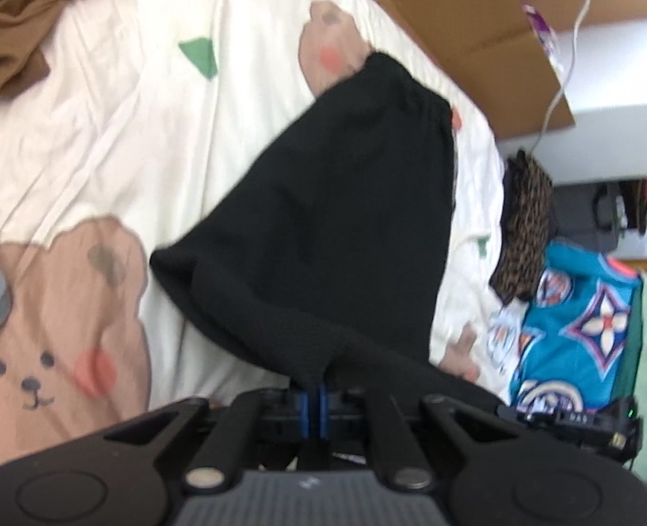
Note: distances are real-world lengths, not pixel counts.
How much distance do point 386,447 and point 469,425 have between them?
2.7cm

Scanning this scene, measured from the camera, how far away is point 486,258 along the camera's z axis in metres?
0.583

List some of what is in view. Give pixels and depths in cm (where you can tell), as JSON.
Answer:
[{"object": "teal patterned cloth", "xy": [585, 331], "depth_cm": 61.9}, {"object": "black garment", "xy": [332, 221], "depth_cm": 33.1}, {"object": "brown garment", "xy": [3, 16]}, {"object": "cardboard box", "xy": [470, 26], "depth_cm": 49.2}, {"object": "bedsheet", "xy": [122, 135], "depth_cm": 21.4}]

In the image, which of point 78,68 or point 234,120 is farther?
point 234,120

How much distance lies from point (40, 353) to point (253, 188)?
202 millimetres

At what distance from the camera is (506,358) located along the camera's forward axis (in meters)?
0.666

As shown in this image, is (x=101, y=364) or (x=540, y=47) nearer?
(x=101, y=364)

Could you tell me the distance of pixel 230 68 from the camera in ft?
0.908

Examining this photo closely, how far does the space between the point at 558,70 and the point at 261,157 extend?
0.611m

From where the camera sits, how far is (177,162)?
0.245m

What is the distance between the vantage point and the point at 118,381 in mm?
204

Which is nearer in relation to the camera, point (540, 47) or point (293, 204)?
point (293, 204)

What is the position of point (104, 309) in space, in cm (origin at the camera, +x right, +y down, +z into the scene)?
(-14.7, 2.9, 20.3)

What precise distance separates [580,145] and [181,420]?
2.805 feet

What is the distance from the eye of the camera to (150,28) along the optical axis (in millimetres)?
222

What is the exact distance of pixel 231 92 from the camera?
0.912 ft

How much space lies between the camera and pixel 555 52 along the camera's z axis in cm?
49.2

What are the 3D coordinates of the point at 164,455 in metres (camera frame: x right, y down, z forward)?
(-0.034, 0.040, 0.061)
